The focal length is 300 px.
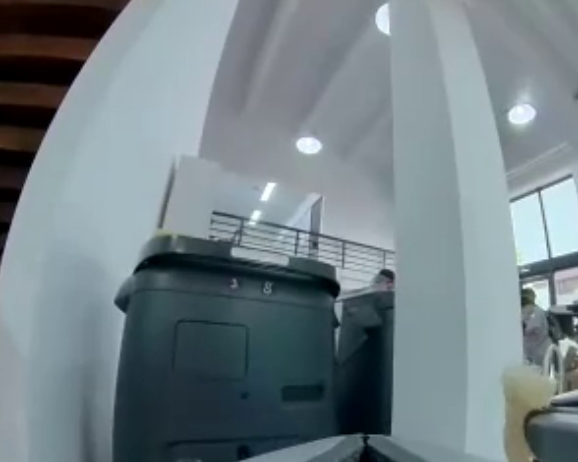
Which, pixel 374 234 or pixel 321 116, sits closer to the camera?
pixel 321 116

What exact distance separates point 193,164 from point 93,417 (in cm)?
165.0

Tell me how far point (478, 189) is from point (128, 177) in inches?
44.16

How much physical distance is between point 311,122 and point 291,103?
365 millimetres

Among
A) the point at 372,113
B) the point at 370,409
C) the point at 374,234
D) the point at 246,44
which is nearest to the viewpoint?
the point at 370,409

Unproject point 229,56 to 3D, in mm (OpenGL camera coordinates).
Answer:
(-700, 1912, -3207)

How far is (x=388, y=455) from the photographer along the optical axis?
72 mm

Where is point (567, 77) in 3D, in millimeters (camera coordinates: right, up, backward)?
(1935, 1280, -1558)

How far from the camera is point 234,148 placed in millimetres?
4426

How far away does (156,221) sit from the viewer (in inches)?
67.86

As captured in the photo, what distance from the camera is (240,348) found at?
0.66 meters

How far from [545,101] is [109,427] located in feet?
10.31

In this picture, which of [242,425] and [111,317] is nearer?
[242,425]

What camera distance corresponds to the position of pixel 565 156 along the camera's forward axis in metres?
3.28

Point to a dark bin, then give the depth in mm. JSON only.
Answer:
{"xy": [227, 364], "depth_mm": 632}

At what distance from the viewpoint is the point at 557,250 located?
342.4 cm

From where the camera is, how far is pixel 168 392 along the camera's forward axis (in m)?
0.58

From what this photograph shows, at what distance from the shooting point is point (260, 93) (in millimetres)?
3609
